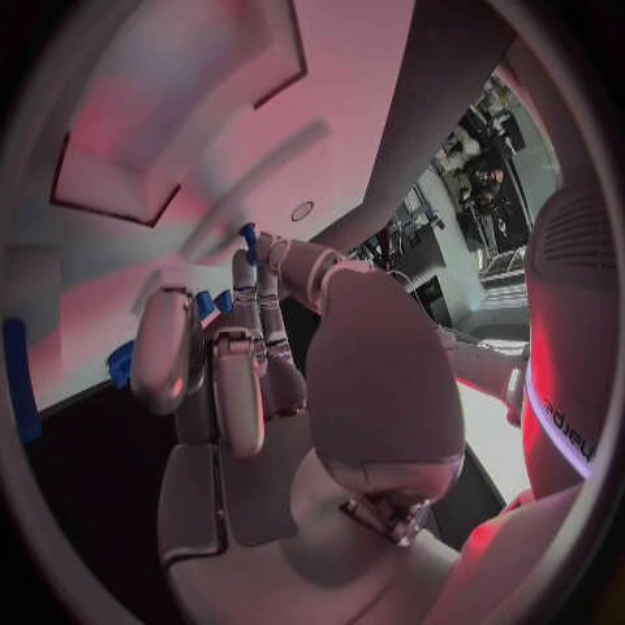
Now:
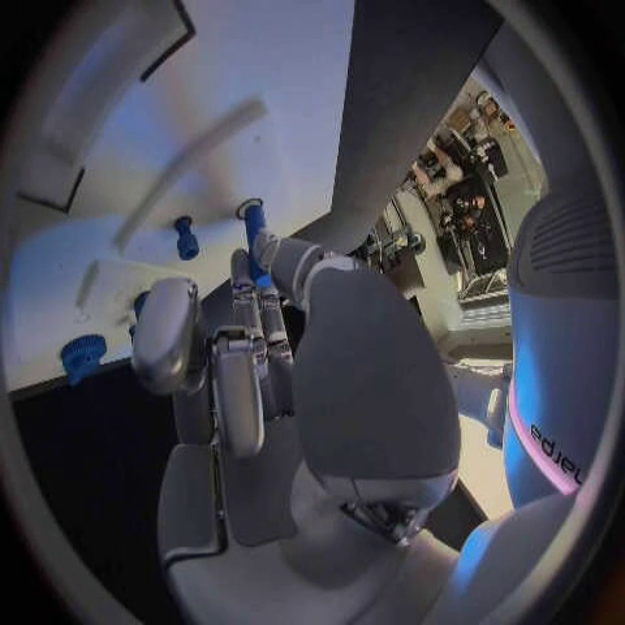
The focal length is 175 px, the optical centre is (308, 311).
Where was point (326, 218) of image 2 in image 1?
[357, 209]
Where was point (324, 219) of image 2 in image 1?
[355, 211]
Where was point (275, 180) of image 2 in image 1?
[325, 184]
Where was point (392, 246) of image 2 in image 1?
[412, 226]
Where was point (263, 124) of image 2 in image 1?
[324, 140]
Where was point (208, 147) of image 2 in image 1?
[280, 163]
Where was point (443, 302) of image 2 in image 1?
[464, 281]
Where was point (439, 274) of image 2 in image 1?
[460, 251]
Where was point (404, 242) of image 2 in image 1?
[423, 221]
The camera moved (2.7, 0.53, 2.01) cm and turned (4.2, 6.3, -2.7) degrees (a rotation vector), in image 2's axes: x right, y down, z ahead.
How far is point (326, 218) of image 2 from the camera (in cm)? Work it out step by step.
Match in image 1: (357, 209)
Lens distortion: too large to triangulate
Depth ≈ 24.2 cm
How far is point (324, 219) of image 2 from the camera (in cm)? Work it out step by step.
Match in image 1: (355, 211)
Lens distortion: too large to triangulate
Depth ≈ 24.5 cm
